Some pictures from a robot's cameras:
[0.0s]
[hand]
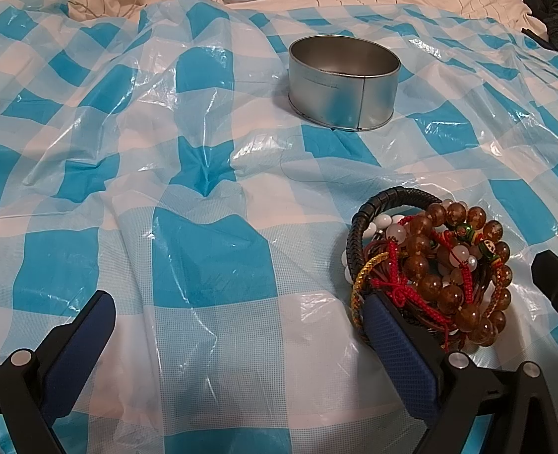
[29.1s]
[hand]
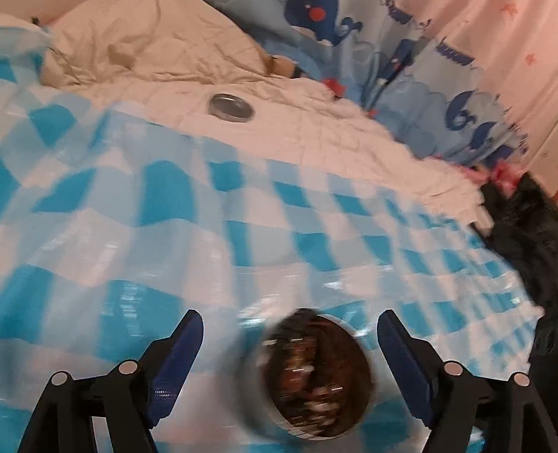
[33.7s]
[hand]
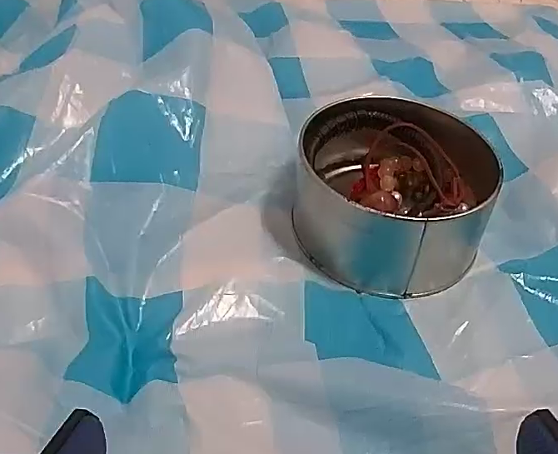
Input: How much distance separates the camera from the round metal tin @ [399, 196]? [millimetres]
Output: Approx. 259 millimeters.
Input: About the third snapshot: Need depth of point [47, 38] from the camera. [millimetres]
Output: Approx. 342 millimeters.
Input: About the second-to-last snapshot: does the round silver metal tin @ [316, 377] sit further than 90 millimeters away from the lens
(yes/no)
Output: Yes.
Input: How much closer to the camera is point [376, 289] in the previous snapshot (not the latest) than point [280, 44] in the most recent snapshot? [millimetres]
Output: 110 millimeters.
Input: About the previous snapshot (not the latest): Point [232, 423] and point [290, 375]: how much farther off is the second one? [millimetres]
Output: Approx. 32 millimeters.
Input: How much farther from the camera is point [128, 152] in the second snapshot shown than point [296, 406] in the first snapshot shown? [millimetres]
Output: 112 millimeters.
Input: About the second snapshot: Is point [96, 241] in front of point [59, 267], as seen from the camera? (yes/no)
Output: No.
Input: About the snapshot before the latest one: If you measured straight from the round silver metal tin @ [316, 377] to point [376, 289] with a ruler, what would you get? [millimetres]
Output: Approx. 141 millimeters.
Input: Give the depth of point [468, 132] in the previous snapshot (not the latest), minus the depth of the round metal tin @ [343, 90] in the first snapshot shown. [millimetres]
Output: 712 millimeters.
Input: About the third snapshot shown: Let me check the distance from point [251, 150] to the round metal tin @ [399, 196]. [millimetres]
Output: Approx. 83 millimeters.
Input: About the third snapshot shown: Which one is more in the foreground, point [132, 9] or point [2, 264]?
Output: Point [2, 264].
